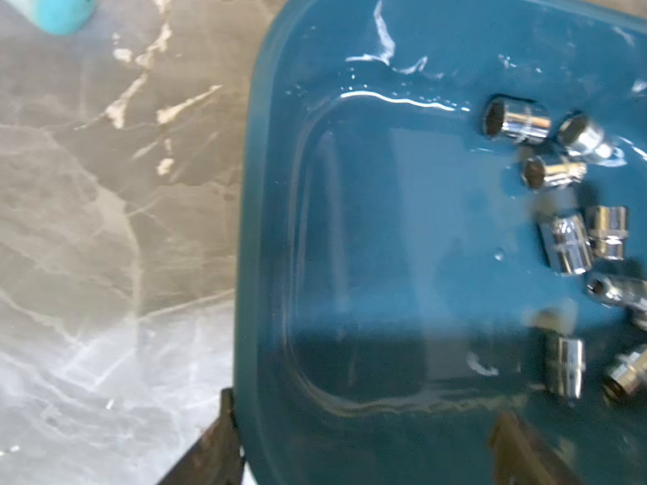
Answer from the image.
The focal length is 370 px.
Input: how far and which way, in camera directions (left/right, up/down, forward/back), is the short socket at column 517, row 118 from the chrome socket at column 550, row 171? [cm]
Output: left by 2.1 / up by 2.2 / back by 1.0
Input: Relative to where the short socket at column 517, row 118 is in the frame, is the shiny socket at column 605, row 219 up or down?
Output: down
Input: Keeping the camera still, which direction would the shiny socket at column 605, row 219 have to move to be centred left-to-right in the image? Answer left or right.
Output: left
Input: Does the shiny socket at column 605, row 219 come in wider than 4.8 centimeters? Reply YES or NO.
Output: NO
